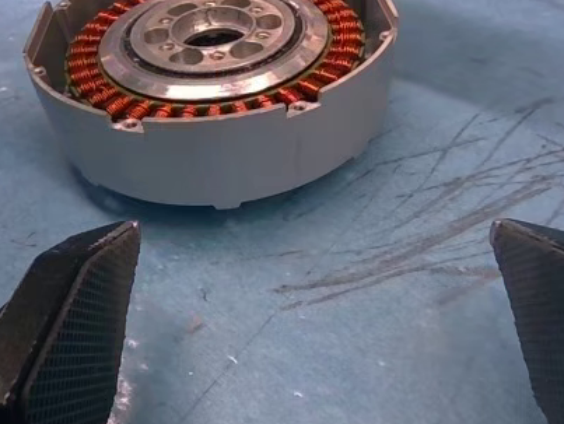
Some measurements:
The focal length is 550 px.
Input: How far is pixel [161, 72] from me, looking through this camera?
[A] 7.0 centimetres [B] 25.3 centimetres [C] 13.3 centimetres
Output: C
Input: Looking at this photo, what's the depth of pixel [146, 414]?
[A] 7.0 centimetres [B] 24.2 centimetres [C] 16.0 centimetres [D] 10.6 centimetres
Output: D
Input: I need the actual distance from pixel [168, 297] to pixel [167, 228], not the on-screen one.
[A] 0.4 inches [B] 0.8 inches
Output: B
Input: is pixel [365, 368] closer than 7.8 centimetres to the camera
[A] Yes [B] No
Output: B
